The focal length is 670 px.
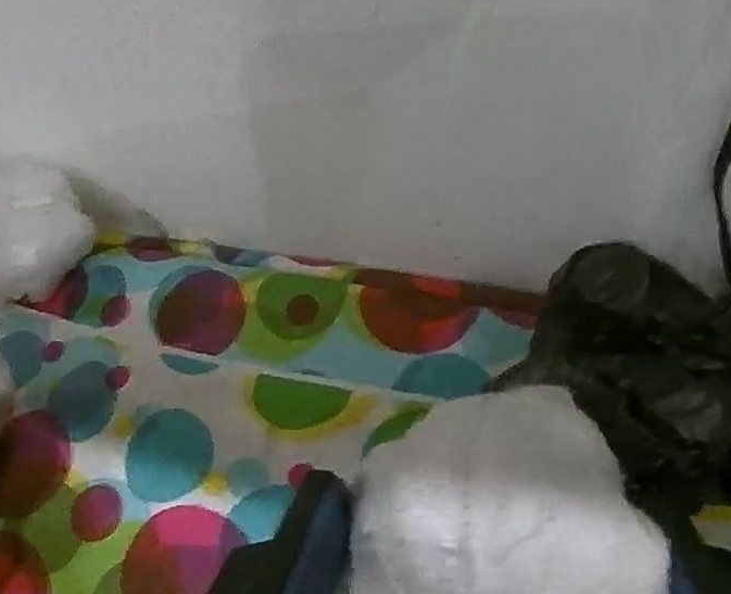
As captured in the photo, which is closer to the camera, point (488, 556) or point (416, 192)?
point (488, 556)

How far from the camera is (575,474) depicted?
9.6 centimetres

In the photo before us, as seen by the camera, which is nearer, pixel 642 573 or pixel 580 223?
pixel 642 573

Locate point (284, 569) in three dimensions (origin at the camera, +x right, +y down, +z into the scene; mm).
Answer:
(-12, 38, 88)

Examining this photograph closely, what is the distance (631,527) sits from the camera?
3.48 inches

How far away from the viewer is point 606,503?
0.298ft

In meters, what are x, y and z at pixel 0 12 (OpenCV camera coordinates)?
(-0.129, -0.095, 0.190)

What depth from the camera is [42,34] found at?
190 mm

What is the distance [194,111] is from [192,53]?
0.066ft

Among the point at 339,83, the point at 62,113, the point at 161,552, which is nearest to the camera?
the point at 161,552

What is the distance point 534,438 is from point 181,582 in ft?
0.27

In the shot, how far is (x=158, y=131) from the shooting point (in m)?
0.20

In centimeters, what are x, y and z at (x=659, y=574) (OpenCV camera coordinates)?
(4.2, 4.1, 8.5)

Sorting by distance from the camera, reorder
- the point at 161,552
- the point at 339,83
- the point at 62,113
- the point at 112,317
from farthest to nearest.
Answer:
1. the point at 62,113
2. the point at 112,317
3. the point at 339,83
4. the point at 161,552

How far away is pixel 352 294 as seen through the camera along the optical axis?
178 mm

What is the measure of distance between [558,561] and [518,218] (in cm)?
10.8

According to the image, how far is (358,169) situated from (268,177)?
0.103 feet

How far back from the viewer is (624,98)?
0.456 ft

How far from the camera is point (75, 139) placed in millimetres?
222

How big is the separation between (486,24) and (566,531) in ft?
0.35

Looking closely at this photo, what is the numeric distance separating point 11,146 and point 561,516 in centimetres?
24.7

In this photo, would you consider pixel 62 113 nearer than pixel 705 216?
No

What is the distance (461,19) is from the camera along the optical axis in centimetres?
14.1
